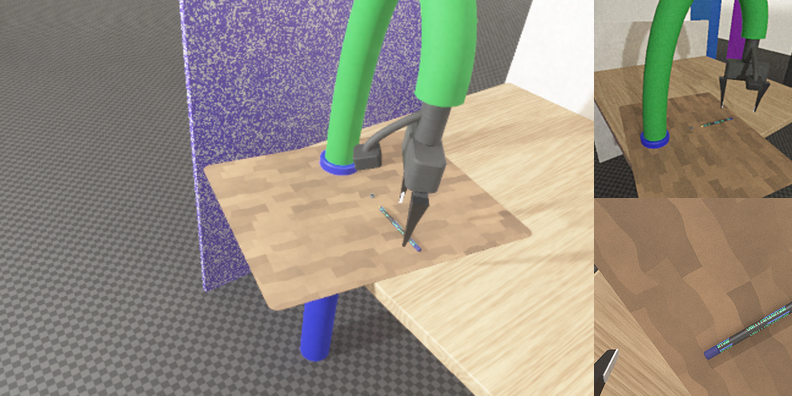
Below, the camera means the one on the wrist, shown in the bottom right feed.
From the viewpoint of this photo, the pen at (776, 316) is 20.1 centimeters away.
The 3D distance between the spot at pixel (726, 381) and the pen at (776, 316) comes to 8.2 centimeters.
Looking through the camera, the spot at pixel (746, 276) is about 19.7 centimeters away.
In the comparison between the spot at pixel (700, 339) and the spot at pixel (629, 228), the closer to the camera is the spot at pixel (629, 228).
